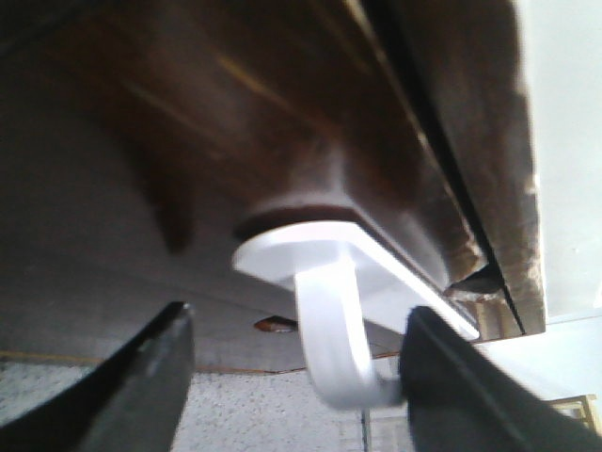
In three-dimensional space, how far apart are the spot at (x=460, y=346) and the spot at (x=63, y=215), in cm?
~7.9 cm

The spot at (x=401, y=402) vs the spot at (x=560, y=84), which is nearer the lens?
the spot at (x=560, y=84)

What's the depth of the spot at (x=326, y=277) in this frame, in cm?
~10.9 cm

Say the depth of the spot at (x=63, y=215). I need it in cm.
~8.3 cm

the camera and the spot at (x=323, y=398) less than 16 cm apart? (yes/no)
yes

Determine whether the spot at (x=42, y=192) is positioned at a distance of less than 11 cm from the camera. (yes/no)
yes

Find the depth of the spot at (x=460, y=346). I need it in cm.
~9.3 cm

